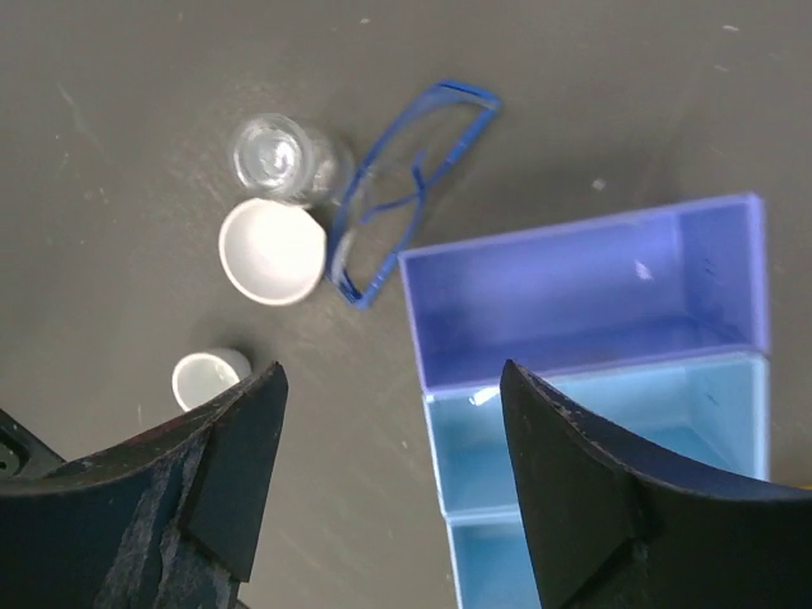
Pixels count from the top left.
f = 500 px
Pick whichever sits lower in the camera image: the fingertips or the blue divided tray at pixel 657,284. the fingertips
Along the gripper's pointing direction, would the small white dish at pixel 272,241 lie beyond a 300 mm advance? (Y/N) N
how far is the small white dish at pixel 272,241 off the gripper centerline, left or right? left: 7.8 cm
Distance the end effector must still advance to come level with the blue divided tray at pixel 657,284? approx. 12.7 cm
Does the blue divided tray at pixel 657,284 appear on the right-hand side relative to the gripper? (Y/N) Y
